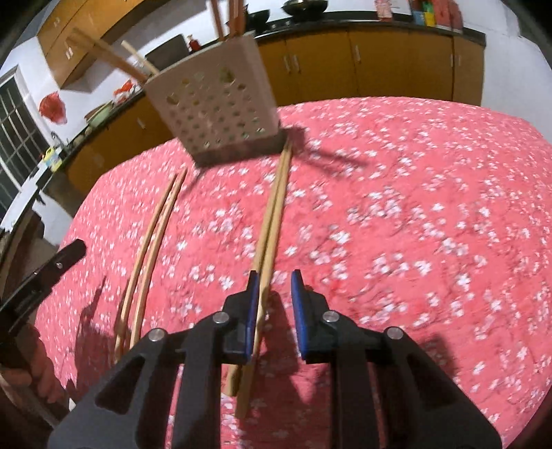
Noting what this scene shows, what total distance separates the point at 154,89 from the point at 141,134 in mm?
1599

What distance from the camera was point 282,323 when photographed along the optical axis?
0.129 m

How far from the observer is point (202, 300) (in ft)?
0.507

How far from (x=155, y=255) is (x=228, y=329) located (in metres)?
0.168

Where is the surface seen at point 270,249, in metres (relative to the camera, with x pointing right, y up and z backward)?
(-0.004, -0.018, -0.161)

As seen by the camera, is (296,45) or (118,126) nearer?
(296,45)

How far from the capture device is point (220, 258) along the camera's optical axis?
17.4 centimetres

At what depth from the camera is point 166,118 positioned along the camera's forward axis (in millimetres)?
212

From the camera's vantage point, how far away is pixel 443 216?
13.6 centimetres

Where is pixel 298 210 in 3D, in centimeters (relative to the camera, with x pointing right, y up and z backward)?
(2.0, 1.2, -18.2)

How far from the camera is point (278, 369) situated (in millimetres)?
111

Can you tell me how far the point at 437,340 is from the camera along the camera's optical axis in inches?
3.51

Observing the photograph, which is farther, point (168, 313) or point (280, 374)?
point (168, 313)

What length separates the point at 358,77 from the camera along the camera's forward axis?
101.6 centimetres

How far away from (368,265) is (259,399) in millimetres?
116

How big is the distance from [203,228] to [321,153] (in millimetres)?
150

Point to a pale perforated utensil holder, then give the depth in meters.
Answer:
(214, 103), 0.195 meters
